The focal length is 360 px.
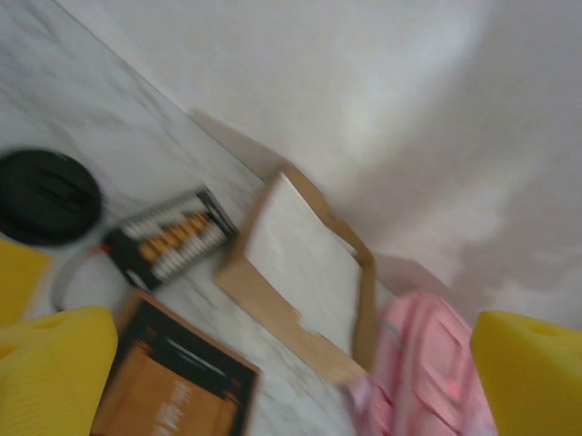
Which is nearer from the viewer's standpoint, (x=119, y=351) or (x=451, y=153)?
(x=119, y=351)

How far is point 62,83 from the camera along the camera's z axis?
0.36 metres

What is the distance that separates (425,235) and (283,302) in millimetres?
323

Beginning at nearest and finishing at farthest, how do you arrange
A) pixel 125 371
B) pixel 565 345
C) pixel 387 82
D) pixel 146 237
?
1. pixel 565 345
2. pixel 125 371
3. pixel 146 237
4. pixel 387 82

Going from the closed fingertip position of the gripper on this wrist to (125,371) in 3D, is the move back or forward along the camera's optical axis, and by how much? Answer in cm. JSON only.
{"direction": "forward", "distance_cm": 16.4}

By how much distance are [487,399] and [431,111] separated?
413 millimetres

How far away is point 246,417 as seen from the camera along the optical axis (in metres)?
0.31

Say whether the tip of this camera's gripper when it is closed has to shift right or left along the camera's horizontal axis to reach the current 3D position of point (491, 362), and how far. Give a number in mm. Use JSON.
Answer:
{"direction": "right", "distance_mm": 48}

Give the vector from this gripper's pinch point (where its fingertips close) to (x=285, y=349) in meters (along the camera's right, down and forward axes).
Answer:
(-0.005, 0.124, 0.314)

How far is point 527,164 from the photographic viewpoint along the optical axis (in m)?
0.47

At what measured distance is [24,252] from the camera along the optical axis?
24.4cm

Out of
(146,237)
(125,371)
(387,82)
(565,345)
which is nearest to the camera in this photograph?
(565,345)

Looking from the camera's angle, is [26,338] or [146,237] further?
[146,237]

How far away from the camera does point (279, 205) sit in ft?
1.60

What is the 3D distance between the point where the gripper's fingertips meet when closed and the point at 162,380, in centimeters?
22.7

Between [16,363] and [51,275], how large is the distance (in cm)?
24.1

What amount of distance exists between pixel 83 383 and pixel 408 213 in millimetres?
531

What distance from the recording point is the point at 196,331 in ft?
1.04

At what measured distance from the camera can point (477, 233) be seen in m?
0.57

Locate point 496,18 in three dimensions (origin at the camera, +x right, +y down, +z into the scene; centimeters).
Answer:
(21.3, -20.4, 36.2)

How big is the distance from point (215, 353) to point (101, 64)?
349 mm

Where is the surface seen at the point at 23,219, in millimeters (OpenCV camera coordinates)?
(-193, 2, 256)

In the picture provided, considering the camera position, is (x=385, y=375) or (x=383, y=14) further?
(x=385, y=375)

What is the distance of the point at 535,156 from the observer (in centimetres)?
46.1

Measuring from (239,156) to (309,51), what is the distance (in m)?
0.18

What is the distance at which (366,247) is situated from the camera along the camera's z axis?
620 millimetres

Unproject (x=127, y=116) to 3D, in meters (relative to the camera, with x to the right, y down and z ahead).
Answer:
(-0.184, -0.113, 0.402)
